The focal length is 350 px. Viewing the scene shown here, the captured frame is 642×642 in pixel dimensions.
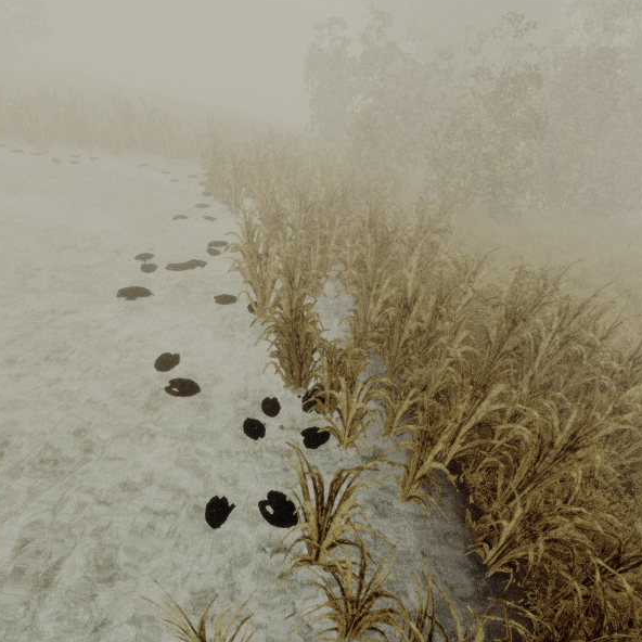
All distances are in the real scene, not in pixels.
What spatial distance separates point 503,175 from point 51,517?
14.6m

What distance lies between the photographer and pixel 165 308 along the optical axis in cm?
701

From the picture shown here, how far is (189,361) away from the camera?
5.91 metres

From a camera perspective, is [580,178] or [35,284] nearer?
[35,284]

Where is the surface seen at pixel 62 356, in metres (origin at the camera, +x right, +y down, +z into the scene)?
(-4.21, 0.58, 5.59)

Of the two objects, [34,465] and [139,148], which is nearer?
[34,465]

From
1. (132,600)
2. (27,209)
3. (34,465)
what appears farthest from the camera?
(27,209)

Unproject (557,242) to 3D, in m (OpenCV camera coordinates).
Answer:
(8.60, -2.84, 12.78)

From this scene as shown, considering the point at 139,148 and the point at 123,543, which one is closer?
the point at 123,543

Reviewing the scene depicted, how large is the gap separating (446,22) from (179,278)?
75.5ft

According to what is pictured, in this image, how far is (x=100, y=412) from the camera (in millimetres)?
4855

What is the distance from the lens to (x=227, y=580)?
3406 mm

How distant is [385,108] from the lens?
14.4 m

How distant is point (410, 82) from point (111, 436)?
1714 centimetres

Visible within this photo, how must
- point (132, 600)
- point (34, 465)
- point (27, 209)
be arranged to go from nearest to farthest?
point (132, 600), point (34, 465), point (27, 209)

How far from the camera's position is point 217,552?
142 inches

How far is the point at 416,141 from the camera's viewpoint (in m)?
14.8

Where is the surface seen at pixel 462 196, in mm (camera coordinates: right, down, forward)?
(5213, -4562, 12987)

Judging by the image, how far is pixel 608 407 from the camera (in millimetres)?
4412

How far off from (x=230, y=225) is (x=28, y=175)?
7.11 meters

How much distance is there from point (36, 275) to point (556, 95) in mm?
17464

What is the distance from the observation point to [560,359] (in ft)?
19.0

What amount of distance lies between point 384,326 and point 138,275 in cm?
567
